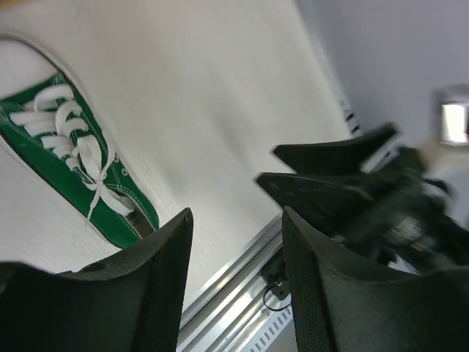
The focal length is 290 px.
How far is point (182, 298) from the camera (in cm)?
11.7
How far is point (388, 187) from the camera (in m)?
0.202
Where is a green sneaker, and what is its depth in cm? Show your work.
Position in the image: (49, 125)
Edges: (29, 166), (97, 122)
Apparent span = √((97 - 29)² + (166 - 122)²) = 81 px
Physical span ≈ 7.8 cm
Distance from the camera = focal length × physical span / apparent span = 290 × 7.8 / 81 = 27.9 cm
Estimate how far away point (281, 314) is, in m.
0.488
